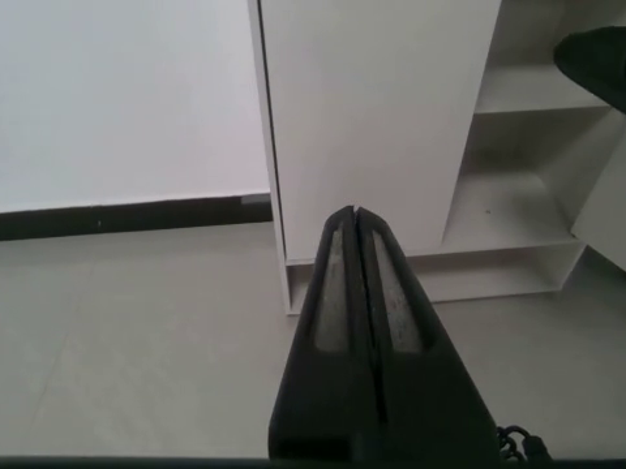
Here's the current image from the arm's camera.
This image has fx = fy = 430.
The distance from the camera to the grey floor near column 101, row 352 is 753 mm.
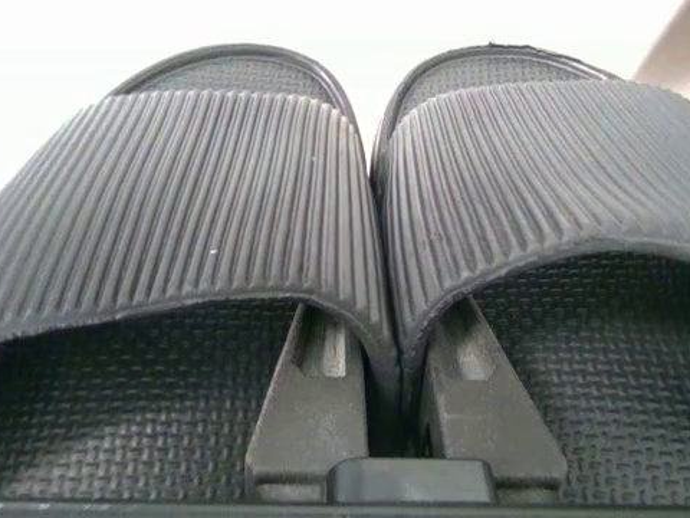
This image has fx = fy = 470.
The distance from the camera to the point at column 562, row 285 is 102 mm.
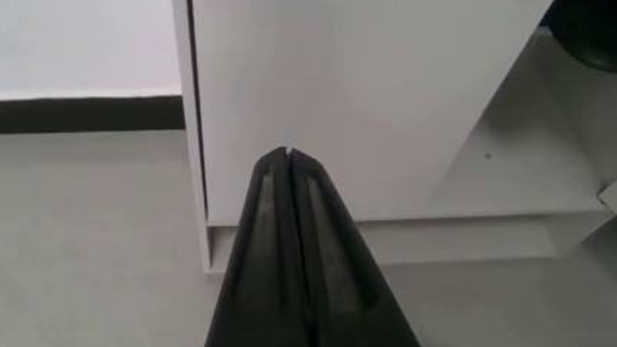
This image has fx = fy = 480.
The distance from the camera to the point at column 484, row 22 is 383 mm.
